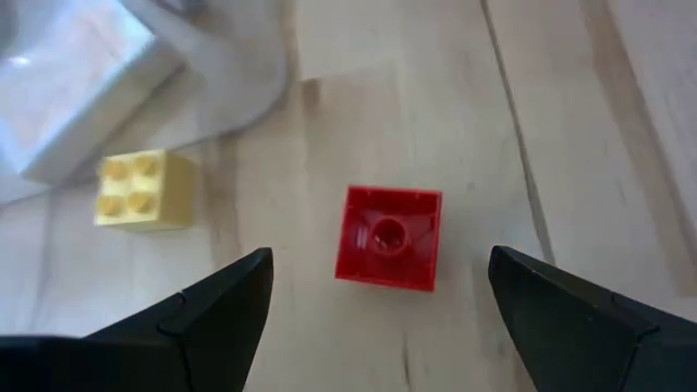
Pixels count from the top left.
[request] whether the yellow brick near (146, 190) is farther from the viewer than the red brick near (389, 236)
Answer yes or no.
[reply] Yes
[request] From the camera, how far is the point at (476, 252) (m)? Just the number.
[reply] 0.126
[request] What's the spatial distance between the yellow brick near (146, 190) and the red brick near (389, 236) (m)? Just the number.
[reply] 0.104
